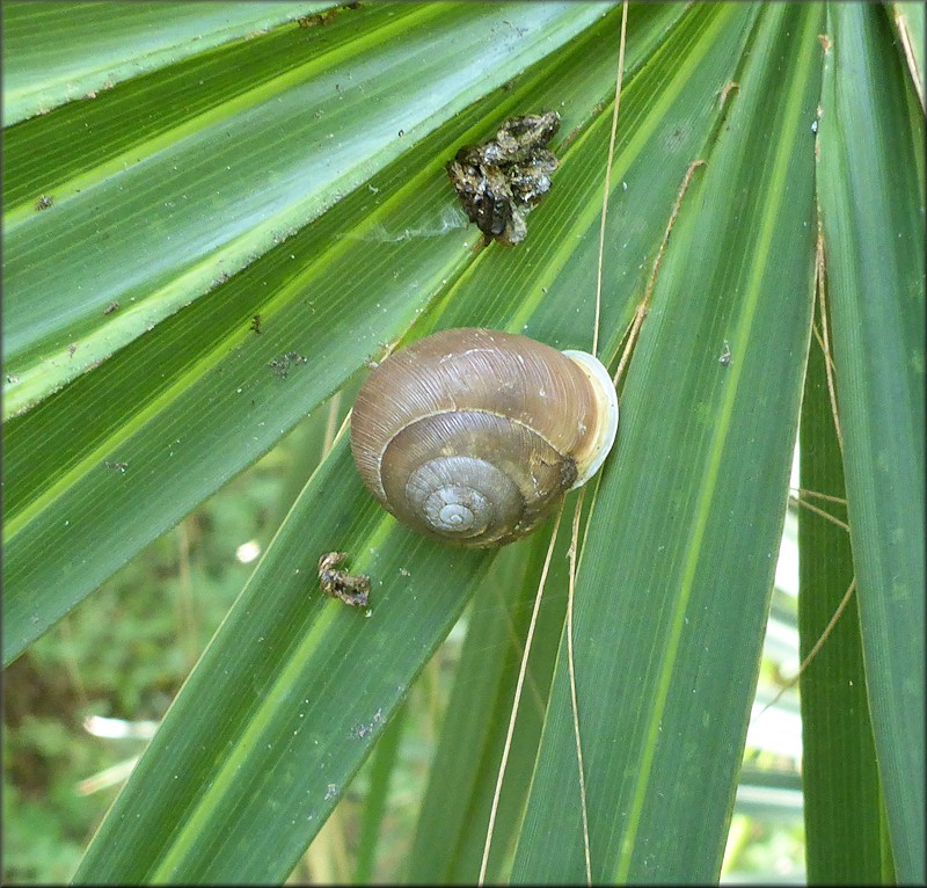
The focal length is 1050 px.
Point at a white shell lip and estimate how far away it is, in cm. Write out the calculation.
Pixel: (608, 412)
Edge pixels: (593, 355), (598, 470)
Size in the image = √((598 − 593)² + (470 − 355)²) = 115 px
True size ≈ 1.1 cm
Distance = focal length × true size ÷ size in the image = 1050 × 1.1 ÷ 115 = 10.0 cm
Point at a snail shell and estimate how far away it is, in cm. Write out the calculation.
Pixel: (481, 431)
Edge pixels: (353, 455), (615, 410)
Size in the image = √((615 − 353)² + (455 − 410)²) = 266 px
True size ≈ 2.5 cm
Distance = focal length × true size ÷ size in the image = 1050 × 2.5 ÷ 266 = 9.9 cm
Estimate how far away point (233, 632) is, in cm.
9.8
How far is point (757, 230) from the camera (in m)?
0.10
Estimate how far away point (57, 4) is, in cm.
9.2
